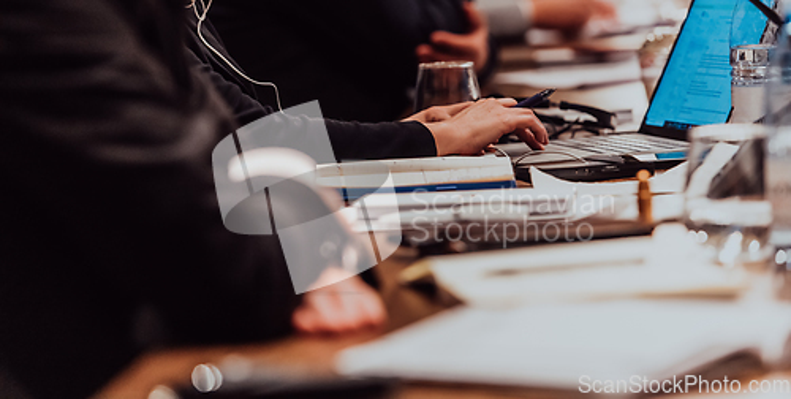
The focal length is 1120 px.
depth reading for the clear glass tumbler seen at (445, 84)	1.66 meters.
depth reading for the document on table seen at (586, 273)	0.98 meters.
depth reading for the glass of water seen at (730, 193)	1.04 meters.
